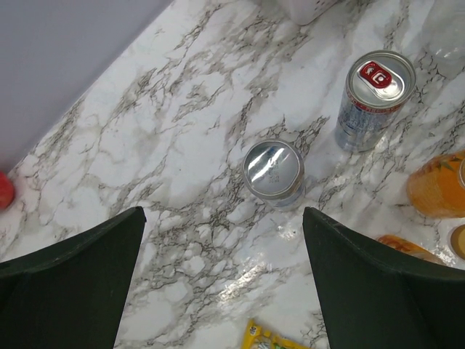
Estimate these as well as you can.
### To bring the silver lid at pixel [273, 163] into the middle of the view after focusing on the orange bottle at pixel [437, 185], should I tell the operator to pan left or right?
left

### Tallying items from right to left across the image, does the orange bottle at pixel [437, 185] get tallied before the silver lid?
yes

